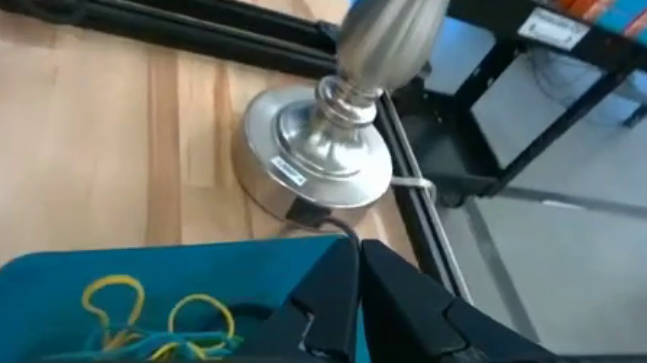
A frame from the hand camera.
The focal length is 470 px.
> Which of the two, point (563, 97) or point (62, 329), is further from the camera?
Point (563, 97)
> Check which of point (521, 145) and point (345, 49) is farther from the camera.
Point (521, 145)
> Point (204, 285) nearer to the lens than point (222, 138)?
Yes
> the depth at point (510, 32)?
1079 millimeters
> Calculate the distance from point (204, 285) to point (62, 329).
69 millimeters
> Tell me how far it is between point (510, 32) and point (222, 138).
922 millimeters
